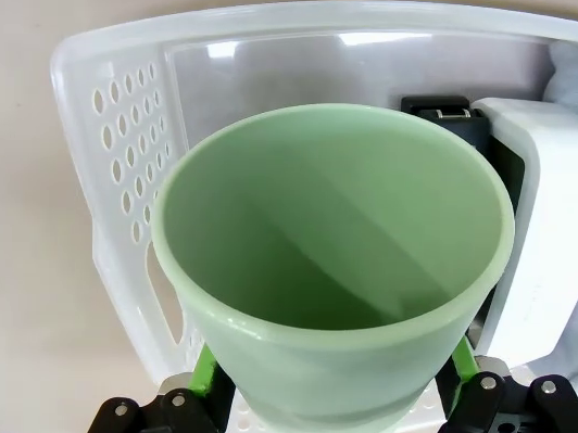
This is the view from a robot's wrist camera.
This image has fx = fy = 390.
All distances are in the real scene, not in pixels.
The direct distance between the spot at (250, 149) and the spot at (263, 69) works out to 0.071 meters.
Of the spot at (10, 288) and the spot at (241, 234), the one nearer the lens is the spot at (241, 234).
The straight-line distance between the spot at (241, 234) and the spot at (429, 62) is 0.122 meters.
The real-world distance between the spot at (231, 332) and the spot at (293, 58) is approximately 0.134 meters.
